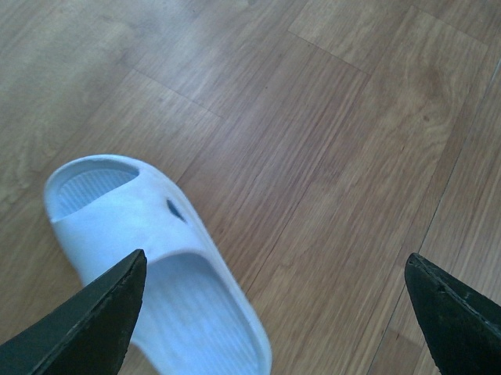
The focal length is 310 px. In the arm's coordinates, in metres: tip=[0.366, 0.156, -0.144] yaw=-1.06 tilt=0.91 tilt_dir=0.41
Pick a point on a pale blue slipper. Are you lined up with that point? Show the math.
Pale blue slipper: pixel (126, 226)
Spot straight below the gripper: (232, 292)
Error right in the picture ≈ -0.080 m
Error up in the picture ≈ 0.040 m
Picture right, in the arm's axes = (cos(yaw), sin(yaw)) = (cos(-1.06), sin(-1.06)) = (0.489, -0.872)
Picture up, in the arm's axes = (-sin(yaw), cos(yaw)) = (0.872, 0.489)
Move = error right × picture right + error up × picture up = -0.080 × (0.489, -0.872) + 0.040 × (0.872, 0.489) = (-0.004, 0.089) m
Target = tip + move = (0.366, 0.156) + (-0.004, 0.089) = (0.362, 0.245) m
Distance to move = √((-0.004)² + 0.089²) = 0.089 m
Lined up (within 0.02 m)? 0.089 ≥ 0.02, so no
